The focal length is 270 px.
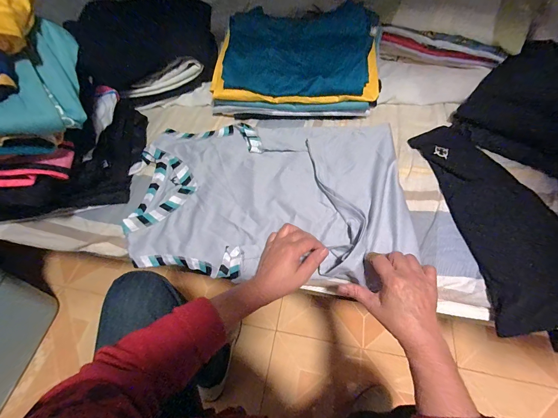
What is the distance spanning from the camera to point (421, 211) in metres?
0.474

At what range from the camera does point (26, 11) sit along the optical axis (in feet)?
1.277

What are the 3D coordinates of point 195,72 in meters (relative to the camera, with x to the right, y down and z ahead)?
(-0.200, -0.326, 0.653)

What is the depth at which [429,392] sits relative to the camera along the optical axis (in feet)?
1.003

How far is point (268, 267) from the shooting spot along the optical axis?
0.401 metres

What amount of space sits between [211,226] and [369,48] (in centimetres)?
49.6

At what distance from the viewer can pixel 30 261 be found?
727 mm

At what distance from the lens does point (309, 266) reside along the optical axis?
16.10 inches

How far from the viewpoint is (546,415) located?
0.676m

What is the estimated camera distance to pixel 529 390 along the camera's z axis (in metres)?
0.710

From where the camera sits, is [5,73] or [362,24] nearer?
[5,73]

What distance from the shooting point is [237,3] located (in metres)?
0.927

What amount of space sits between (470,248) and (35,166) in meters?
0.702

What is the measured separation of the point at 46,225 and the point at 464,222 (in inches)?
31.06

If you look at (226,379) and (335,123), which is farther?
(226,379)

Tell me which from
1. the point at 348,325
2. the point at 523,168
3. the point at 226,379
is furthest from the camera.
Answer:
the point at 348,325

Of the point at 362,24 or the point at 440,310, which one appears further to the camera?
the point at 362,24

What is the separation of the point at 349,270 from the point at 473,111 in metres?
0.443

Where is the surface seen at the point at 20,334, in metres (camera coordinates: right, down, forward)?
(-0.727, 0.353, 0.768)

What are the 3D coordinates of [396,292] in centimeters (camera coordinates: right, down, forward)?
(15.1, 10.9, 35.4)

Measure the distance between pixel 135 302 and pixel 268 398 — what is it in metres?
0.497

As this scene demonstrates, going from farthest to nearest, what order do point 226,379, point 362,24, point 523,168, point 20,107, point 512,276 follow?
point 226,379 > point 362,24 > point 523,168 > point 512,276 > point 20,107

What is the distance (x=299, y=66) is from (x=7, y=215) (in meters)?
0.667
